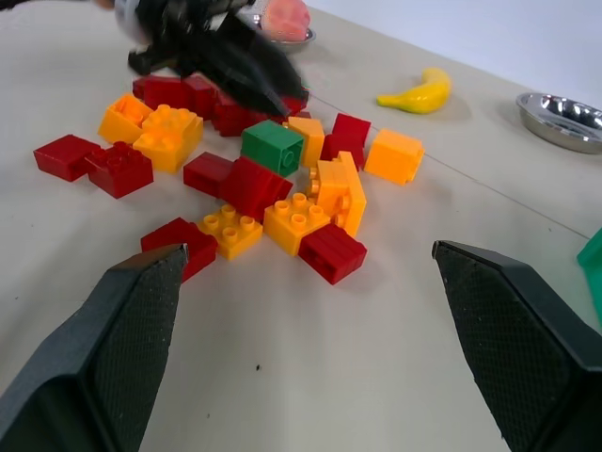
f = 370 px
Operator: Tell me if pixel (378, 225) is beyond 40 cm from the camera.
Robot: No.
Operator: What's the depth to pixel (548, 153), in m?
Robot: Roughly 0.424 m.
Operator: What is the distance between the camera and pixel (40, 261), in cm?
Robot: Roughly 20.9 cm.
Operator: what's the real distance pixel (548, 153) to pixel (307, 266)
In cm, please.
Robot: Roughly 35.5 cm.
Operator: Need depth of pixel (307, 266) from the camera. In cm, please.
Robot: Roughly 24.1 cm.
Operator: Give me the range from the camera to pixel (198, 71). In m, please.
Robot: Roughly 0.244 m.
